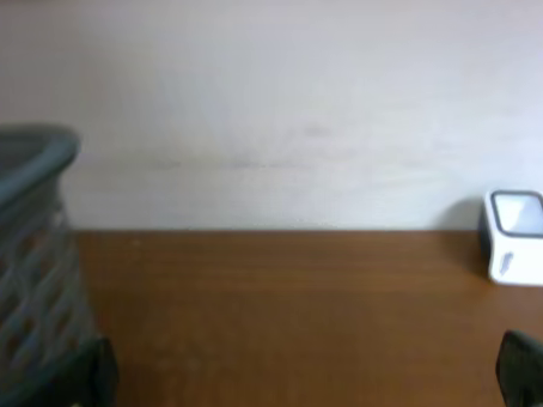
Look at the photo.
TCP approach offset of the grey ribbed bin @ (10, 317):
99 millimetres
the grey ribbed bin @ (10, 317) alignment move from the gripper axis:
Left 169 millimetres, then down 75 millimetres
